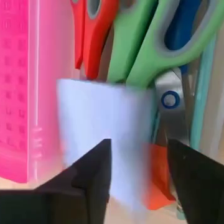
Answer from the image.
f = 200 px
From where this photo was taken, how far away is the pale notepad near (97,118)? roughly 5.0 inches
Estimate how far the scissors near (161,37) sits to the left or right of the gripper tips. right: 0.4 inches
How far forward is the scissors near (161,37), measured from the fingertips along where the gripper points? roughly 0.4 inches
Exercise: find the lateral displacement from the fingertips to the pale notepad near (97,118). left: 1.0 inches
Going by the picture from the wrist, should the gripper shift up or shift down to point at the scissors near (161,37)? up
